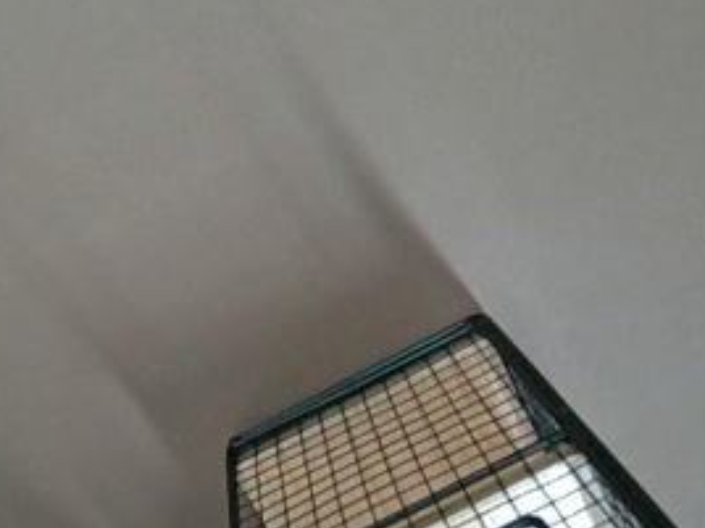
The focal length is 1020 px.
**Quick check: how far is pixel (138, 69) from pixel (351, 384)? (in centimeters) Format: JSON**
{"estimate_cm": 19.5}

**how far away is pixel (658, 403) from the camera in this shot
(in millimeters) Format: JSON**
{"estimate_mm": 578}

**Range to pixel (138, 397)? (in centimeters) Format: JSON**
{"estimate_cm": 53.9}

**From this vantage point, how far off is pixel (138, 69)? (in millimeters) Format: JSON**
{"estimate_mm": 502}

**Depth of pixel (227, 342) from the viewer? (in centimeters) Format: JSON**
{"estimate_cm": 53.8}

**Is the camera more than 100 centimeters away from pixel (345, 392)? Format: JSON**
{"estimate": false}

